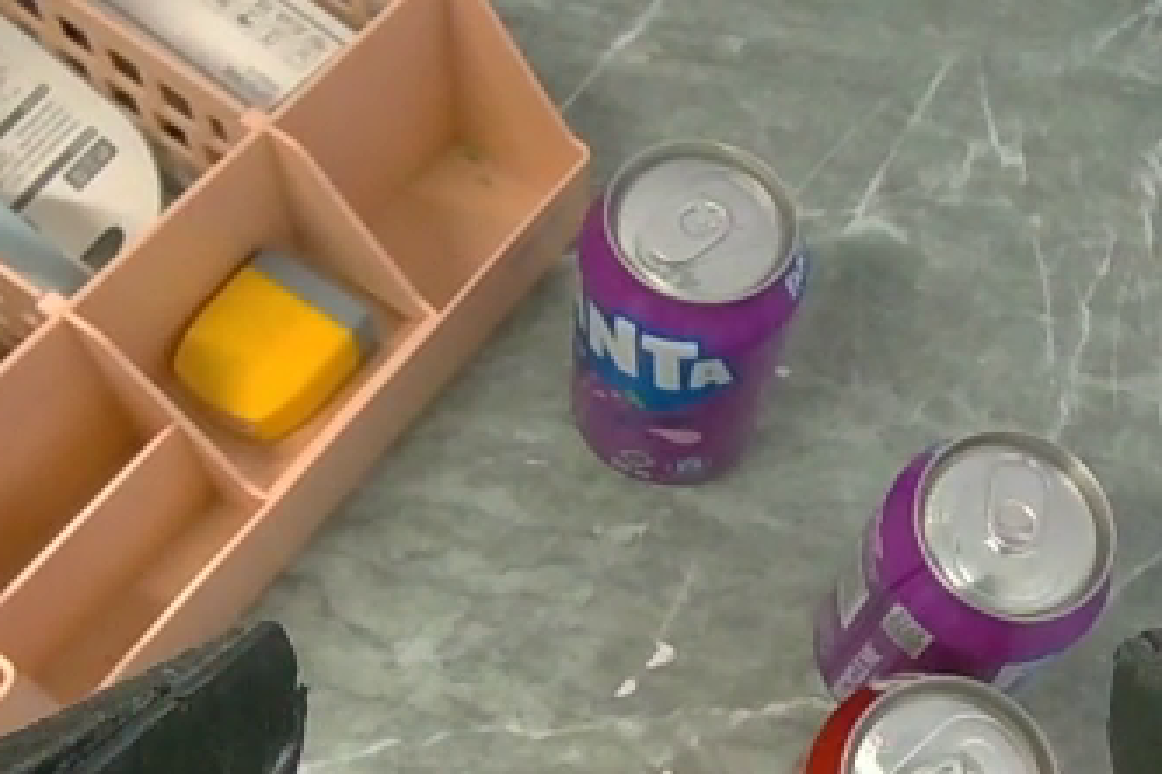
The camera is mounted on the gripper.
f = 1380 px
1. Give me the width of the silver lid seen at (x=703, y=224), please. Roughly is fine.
~5 cm
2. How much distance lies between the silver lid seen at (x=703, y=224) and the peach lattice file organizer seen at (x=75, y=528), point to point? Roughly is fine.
~19 cm
